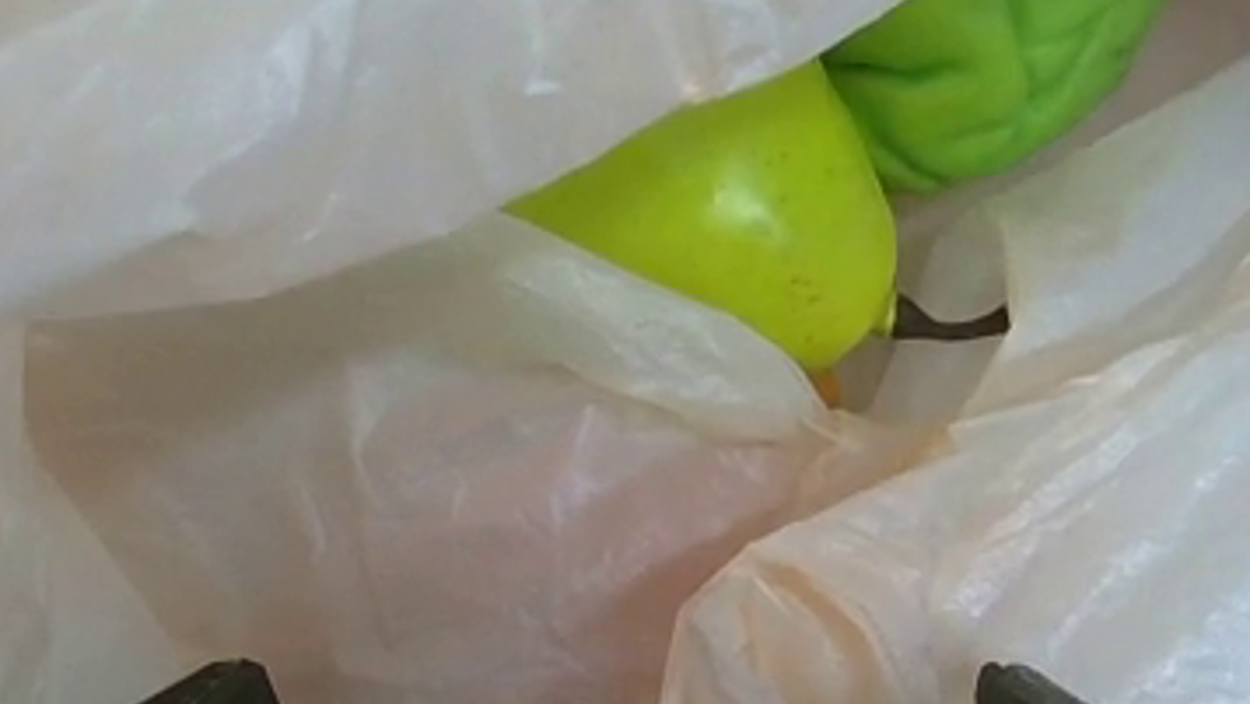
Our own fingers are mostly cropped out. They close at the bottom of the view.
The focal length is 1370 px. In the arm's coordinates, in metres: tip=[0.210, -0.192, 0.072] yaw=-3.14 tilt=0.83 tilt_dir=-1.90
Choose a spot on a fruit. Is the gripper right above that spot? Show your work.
Fruit: at (747, 201)
Going straight down, the gripper lands at: (619, 692)
Offset right in the picture ~ 0.011 m
Offset up in the picture ~ 0.053 m
Picture right, in the arm's axes = (cos(yaw), sin(yaw)) = (cos(-3.14), sin(-3.14)) = (-1.000, -0.002)
Picture up, in the arm's axes = (-sin(yaw), cos(yaw)) = (0.002, -1.000)
Move = offset right * picture right + offset up * picture up = 0.011 * (-1.000, -0.002) + 0.053 * (0.002, -1.000) = (-0.011, -0.053) m
New position = tip + move = (0.210, -0.192) + (-0.011, -0.053) = (0.199, -0.245) m
Length of the move = sqrt((-0.011)**2 + (-0.053)**2) = 0.054 m
Lined up (within 0.02 m)? 0.054 >= 0.02, so no
